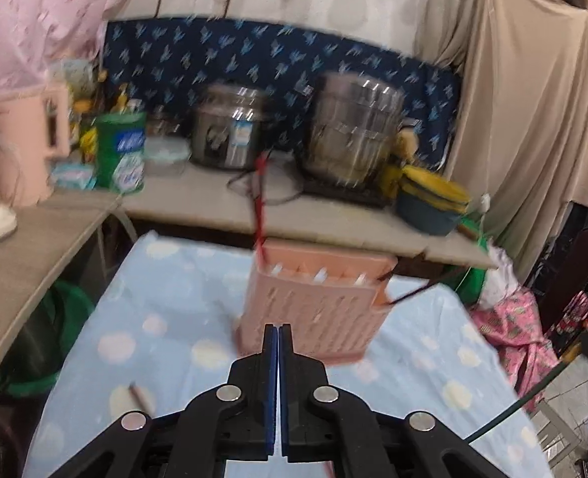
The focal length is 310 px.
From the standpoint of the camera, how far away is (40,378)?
0.425 meters

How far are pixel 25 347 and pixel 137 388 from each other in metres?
0.364

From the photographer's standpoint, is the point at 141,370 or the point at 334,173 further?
the point at 334,173

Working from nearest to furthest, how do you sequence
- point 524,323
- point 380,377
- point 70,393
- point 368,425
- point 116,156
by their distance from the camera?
1. point 368,425
2. point 70,393
3. point 380,377
4. point 116,156
5. point 524,323

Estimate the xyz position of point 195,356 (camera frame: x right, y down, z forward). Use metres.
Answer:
(-0.121, 0.144, 0.347)

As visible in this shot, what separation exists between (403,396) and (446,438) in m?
0.373

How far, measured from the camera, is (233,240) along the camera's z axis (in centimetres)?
67.9

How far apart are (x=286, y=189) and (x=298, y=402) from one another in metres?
0.838

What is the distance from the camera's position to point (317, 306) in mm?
333

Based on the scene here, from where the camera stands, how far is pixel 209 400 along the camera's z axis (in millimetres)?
71

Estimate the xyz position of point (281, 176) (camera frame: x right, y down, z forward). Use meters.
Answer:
(-0.040, -0.201, 0.981)

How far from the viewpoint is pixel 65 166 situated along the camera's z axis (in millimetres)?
630

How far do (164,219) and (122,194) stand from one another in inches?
5.30

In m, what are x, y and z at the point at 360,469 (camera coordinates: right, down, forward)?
(0.014, 0.044, 0.047)

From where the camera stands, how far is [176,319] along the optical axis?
1.276 ft

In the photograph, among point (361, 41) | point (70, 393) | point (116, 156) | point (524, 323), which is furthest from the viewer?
point (361, 41)

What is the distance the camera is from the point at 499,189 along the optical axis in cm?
115.6

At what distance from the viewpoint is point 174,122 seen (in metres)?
0.963

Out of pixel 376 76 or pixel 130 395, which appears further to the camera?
pixel 376 76

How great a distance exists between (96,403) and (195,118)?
31.84 inches

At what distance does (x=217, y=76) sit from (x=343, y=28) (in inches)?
21.75

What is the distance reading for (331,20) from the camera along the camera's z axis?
1015 millimetres
